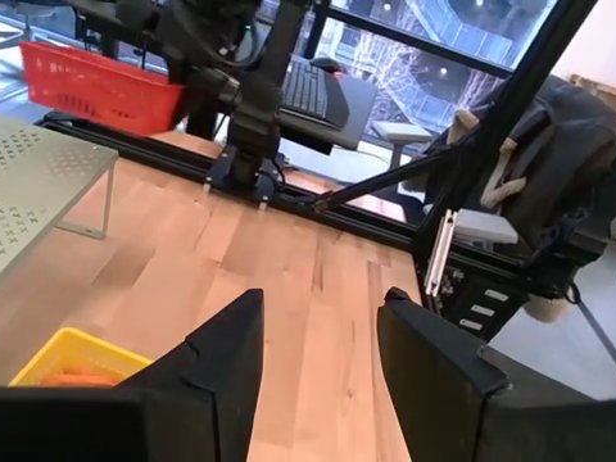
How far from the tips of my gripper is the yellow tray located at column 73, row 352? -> 371mm
